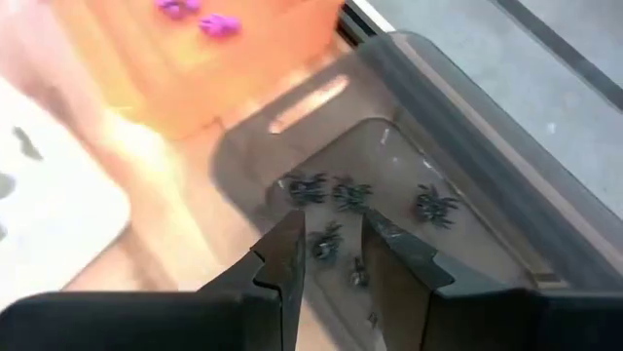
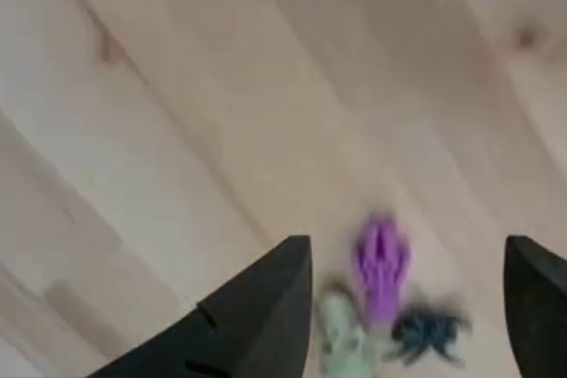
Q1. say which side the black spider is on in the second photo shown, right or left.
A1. right

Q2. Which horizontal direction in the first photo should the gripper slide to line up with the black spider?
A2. right

